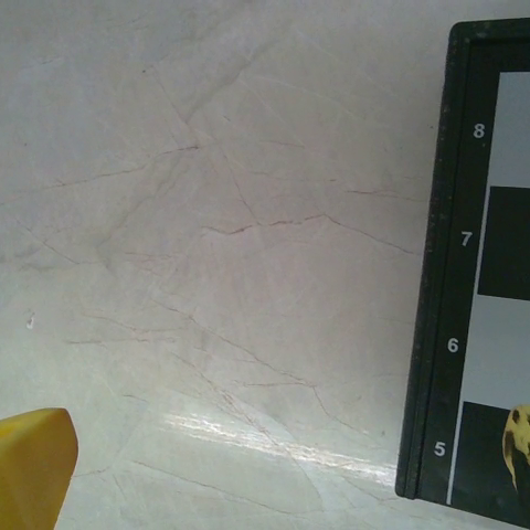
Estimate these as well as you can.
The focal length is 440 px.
How far should I advance the hand so its fingertips are level with the chessboard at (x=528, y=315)?

Estimated 6.1 cm.

what's the side-to-side gap from the fingers to the chessboard

From here, 8.5 cm right.

